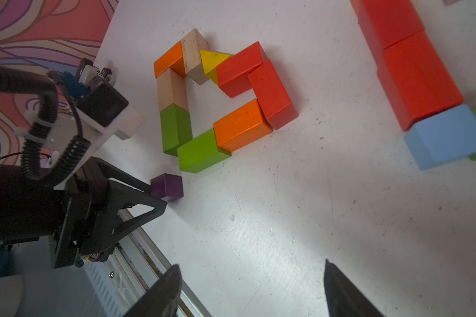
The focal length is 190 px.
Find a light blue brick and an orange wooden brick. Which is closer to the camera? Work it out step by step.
Light blue brick: at (443, 138), depth: about 12.8 cm
Orange wooden brick: at (243, 126), depth: about 20.7 cm
Comparison: 12.8 < 20.7
Answer: light blue brick
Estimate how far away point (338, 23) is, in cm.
20.9
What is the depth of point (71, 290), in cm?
34.0
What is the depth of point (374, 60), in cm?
18.4
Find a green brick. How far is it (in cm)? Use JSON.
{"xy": [200, 154], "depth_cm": 23.0}
